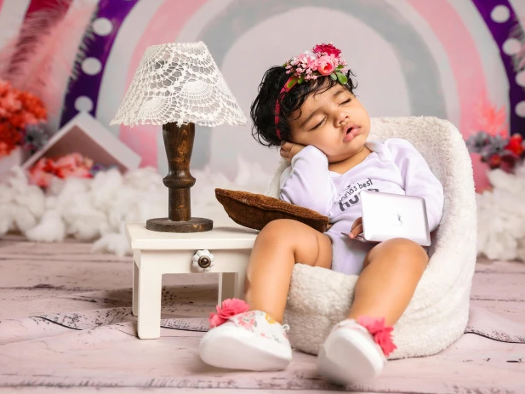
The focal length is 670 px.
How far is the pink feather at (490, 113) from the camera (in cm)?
283.4
